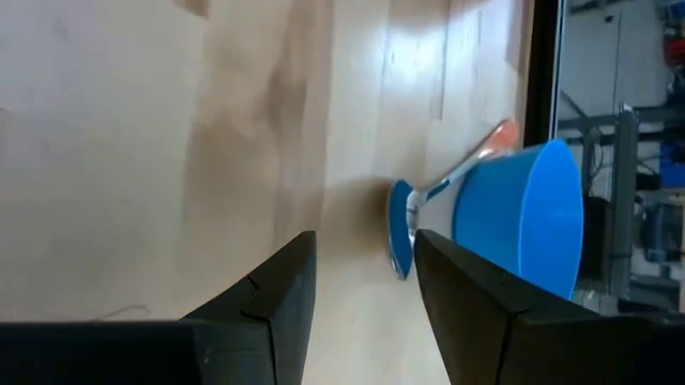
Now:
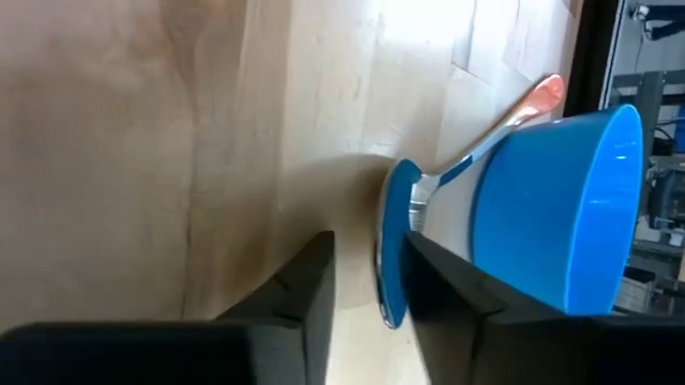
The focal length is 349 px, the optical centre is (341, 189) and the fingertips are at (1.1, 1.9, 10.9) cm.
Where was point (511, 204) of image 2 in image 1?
[480, 213]
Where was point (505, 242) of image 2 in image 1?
[479, 240]
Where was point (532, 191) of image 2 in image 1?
[494, 203]
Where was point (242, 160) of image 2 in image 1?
[304, 181]
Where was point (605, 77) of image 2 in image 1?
[550, 121]
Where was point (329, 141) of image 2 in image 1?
[352, 167]
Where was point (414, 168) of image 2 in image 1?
[408, 186]
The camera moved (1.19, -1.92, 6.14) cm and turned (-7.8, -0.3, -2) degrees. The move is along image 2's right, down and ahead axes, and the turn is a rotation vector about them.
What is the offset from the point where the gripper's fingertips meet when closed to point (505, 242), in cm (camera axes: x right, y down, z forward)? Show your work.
Same point in image 1: (479, 240)
Lens distortion: small
With the camera's turn undone = (479, 240) rotated by (7.8, 0.3, 2) degrees = (479, 197)
Disparity in y = 197 - 242 = -45 px
Pixels from centre = 197 - 189 = 8 px
Depth = (focal length · move down - pixels from centre · move ahead) / disparity = (349 · (-1.92) - 8 · 6.14) / (-45) = (-670.08 - 49.12) / (-45) = -719.2 / (-45) = 16.0 cm
Right of the camera = (x - centre x) · depth / focal length = (505 - 341) · 16.0 / 349 = 7.5 cm
Down from the camera = (y - centre y) · depth / focal length = (242 - 189) · 16.0 / 349 = 2.4 cm
From the fingertips = (right, down, depth) - fingertips = (7.5, 2.4, 16.0) - (1.1, 1.9, 10.9) = (6.4, 0.5, 5.1) cm
If I closed now, would that point be between the fingertips? no
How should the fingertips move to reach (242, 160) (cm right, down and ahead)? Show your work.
Same point in image 1: (304, 181)
Lens distortion: small
With the camera's turn undone = (304, 181) rotated by (7.8, 0.3, 2) degrees = (307, 132)
Disparity in x = 307 - 242 = 65 px
Pixels from centre = 307 - 341 = -34 px
Depth = (focal length · move right - pixels from centre · move ahead) / disparity = (349 · 1.19 - (-34) · 6.14) / 65 = (415.31 - (-208.76)) / 65 = 624.07 / 65 = 9.6 cm
Right of the camera = (x - centre x) · depth / focal length = (242 - 341) · 9.6 / 349 = -2.7 cm
Down from the camera = (y - centre y) · depth / focal length = (160 - 189) · 9.6 / 349 = -0.8 cm
From the fingertips = (right, down, depth) - fingertips = (-2.7, -0.8, 9.6) - (1.1, 1.9, 10.9) = (-3.8, -2.7, -1.3) cm
If I closed now, would that point be between the fingertips? no
